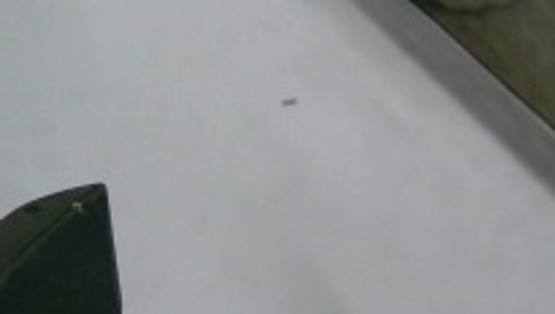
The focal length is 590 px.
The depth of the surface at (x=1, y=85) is twenty-five centimetres.
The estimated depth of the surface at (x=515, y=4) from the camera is twenty centimetres.
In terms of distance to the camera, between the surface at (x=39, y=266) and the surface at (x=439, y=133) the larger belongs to the surface at (x=439, y=133).
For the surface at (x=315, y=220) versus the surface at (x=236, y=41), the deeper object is the surface at (x=236, y=41).
